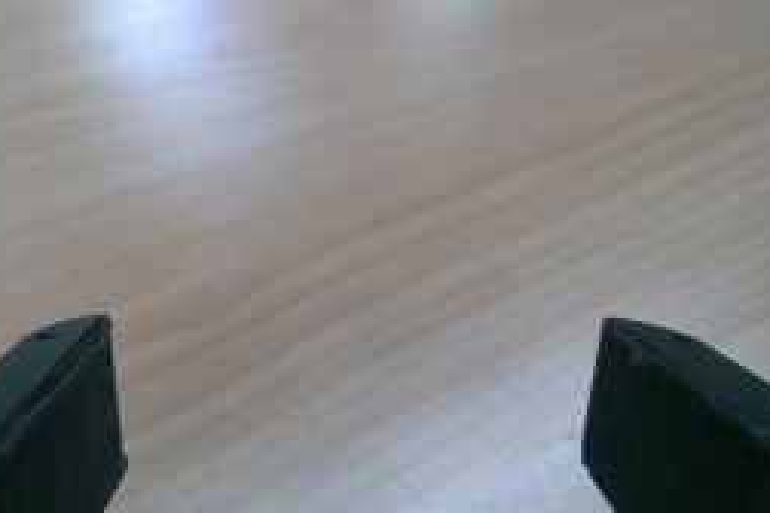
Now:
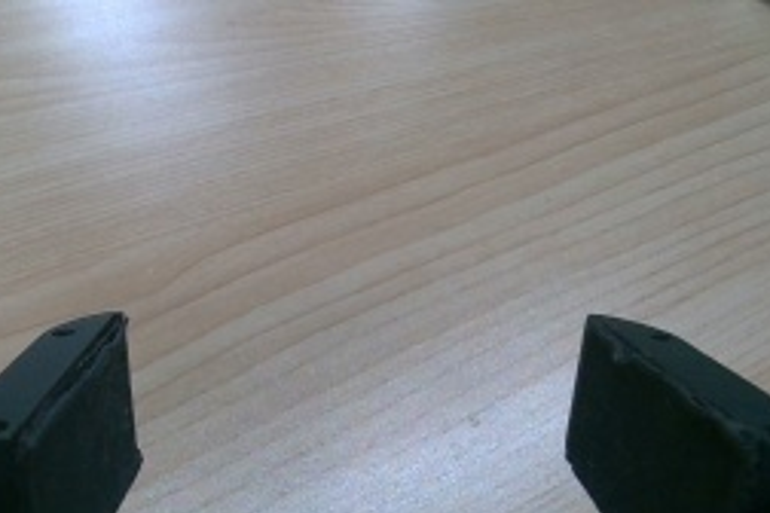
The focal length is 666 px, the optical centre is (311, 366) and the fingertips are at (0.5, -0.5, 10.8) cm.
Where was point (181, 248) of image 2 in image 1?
[253, 265]
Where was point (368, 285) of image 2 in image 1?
[449, 295]
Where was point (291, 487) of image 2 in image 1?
[380, 511]
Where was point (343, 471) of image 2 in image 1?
[434, 494]
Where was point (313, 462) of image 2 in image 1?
[400, 484]
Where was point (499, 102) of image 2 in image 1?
[574, 95]
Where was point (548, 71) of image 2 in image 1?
[625, 60]
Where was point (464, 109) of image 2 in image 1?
[537, 105]
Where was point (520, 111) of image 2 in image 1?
[599, 104]
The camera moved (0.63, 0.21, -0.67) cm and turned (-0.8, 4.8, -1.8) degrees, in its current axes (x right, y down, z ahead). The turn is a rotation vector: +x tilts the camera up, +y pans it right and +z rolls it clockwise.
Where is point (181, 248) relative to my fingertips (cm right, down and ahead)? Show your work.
Same point in image 1: (253, 265)
Lens distortion: small
With the camera's turn undone = (253, 265) rotated by (0.8, -4.8, 1.8) degrees = (199, 252)
Parallax in x = 199 − 181 = 18 px
Pixels from centre = 199 − 311 = -112 px
Depth = (focal length × move right − pixels from centre × move ahead) ÷ parallax = (666 × 0.63 − (-112) × (-0.67)) ÷ 18 = (419.58 − 75.04) ÷ 18 = 344.54 ÷ 18 = 19.1 cm
Right of the camera = (x − centre x) × depth ÷ focal length = (181 − 311) × 19.1 ÷ 666 = -3.7 cm
Down from the camera = (y − centre y) × depth ÷ focal length = (248 − 366) × 19.1 ÷ 666 = -3.4 cm
Offset = (right, down, depth) − fingertips = (-3.7, -3.4, 19.1) − (0.5, -0.5, 10.8) = (-4.2, -2.9, 8.3) cm
Between the fingers? no
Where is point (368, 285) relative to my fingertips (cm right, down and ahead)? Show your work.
Same point in image 1: (449, 295)
Lens distortion: small
With the camera's turn undone = (449, 295) rotated by (0.8, -4.8, 1.8) degrees = (394, 290)
Parallax in x = 394 − 368 = 26 px
Pixels from centre = 394 − 311 = 83 px
Depth = (focal length × move right − pixels from centre × move ahead) ÷ parallax = (666 × 0.63 − 83 × (-0.67)) ÷ 26 = (419.58 − (-55.61)) ÷ 26 = 475.19 ÷ 26 = 18.3 cm
Right of the camera = (x − centre x) × depth ÷ focal length = (368 − 311) × 18.3 ÷ 666 = 1.6 cm
Down from the camera = (y − centre y) × depth ÷ focal length = (285 − 366) × 18.3 ÷ 666 = -2.2 cm
Offset = (right, down, depth) − fingertips = (1.6, -2.2, 18.3) − (0.5, -0.5, 10.8) = (1.1, -1.7, 7.5) cm
Between the fingers? no
